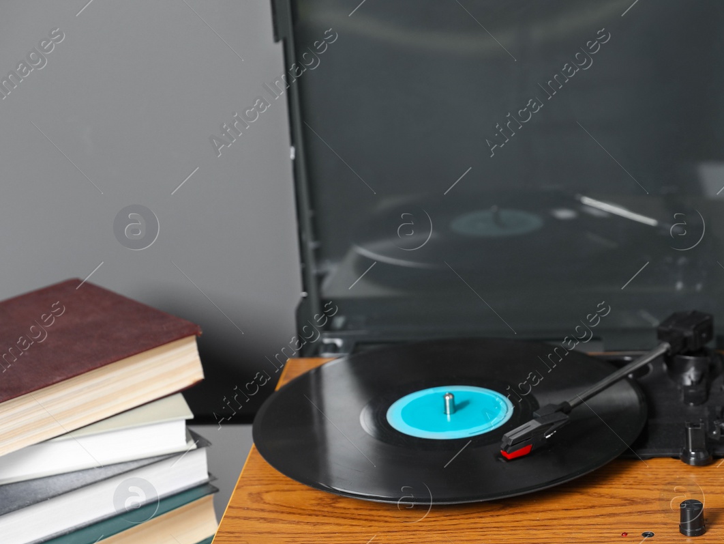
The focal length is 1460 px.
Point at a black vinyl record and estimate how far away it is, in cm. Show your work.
Position in the image: (443, 469)
Endpoints: (253, 433), (643, 411)
Size in pixels = sqrt((643 - 253)**2 + (433 - 411)**2) = 391 px
True size ~ 29.6 cm
Distance = focal length * true size / size in pixels = 1460 * 29.6 / 391 = 110.5 cm
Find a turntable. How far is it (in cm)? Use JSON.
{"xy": [507, 482], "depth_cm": 103.4}
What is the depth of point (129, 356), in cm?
114.1
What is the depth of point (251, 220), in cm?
139.5
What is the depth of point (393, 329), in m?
1.363
